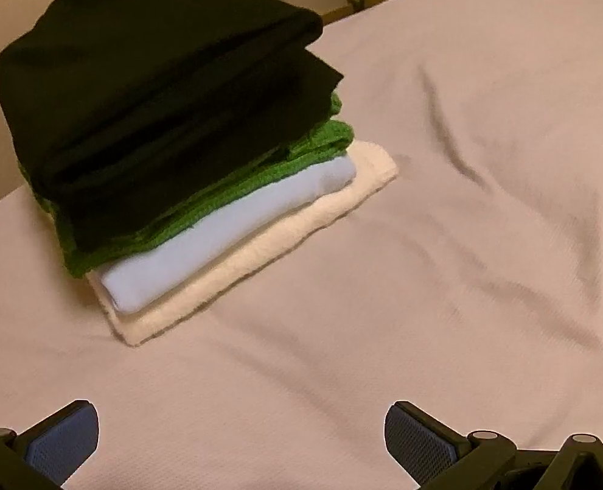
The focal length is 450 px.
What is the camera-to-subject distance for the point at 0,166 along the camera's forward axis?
1.19 meters

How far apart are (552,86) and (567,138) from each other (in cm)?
11.3

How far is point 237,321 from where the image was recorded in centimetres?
40.7

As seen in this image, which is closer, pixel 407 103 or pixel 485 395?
pixel 485 395

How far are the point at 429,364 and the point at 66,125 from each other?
1.087 feet

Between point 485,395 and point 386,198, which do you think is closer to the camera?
point 485,395

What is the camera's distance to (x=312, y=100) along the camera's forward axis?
0.37m

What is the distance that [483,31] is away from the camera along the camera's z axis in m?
0.64

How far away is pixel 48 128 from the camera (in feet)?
0.86

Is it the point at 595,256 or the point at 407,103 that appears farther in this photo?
the point at 407,103

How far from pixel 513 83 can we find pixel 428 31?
0.15 metres

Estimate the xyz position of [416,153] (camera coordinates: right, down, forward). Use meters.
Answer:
(0.130, -0.104, 0.503)

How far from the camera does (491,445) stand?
84mm

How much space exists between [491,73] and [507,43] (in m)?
0.11

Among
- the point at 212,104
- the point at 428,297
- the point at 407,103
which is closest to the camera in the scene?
the point at 212,104

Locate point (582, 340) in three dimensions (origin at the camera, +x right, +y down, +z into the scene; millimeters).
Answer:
(267, 77, 369)

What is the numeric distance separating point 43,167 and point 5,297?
0.24 metres

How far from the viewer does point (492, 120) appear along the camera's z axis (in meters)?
0.52

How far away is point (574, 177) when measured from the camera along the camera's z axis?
18.26 inches

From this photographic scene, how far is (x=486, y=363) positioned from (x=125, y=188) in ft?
1.05

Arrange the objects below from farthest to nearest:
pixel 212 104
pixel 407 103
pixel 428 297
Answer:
pixel 407 103 > pixel 428 297 > pixel 212 104

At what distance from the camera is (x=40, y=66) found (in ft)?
1.06

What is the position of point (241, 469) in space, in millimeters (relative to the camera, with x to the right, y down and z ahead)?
(-44, 175, 331)
